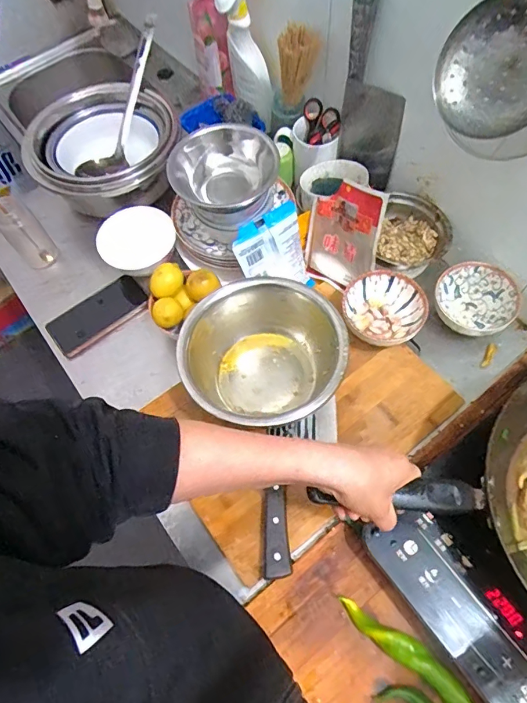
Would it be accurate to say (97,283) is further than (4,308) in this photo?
No

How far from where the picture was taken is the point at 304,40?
638 millimetres

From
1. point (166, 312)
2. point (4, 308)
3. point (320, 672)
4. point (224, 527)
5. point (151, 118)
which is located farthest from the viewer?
point (4, 308)

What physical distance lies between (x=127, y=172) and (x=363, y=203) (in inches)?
14.91

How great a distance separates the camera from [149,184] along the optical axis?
2.615 ft

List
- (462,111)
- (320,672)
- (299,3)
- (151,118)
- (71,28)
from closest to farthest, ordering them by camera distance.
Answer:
(462,111)
(320,672)
(299,3)
(151,118)
(71,28)

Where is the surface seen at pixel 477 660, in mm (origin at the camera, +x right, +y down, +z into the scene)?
(221, 319, 464)

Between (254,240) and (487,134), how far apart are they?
1.039ft

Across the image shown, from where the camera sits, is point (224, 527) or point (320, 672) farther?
point (224, 527)

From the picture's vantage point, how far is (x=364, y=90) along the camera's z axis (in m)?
0.663

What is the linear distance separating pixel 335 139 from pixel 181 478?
24.65 inches

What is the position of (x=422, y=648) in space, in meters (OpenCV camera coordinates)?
(0.171, 0.320, 0.484)

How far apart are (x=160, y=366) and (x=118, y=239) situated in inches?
8.48

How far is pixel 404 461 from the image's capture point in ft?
1.373

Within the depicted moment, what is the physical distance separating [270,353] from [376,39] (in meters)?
0.441

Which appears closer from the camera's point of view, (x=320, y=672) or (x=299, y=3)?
(x=320, y=672)

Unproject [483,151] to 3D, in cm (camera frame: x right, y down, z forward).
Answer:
(24.2, -21.9, 49.3)

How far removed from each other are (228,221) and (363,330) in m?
0.251

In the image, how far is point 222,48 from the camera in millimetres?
804

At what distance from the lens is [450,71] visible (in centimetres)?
43.8

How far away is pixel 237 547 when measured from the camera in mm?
557

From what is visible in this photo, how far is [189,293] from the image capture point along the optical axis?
676 millimetres

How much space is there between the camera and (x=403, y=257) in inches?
27.19
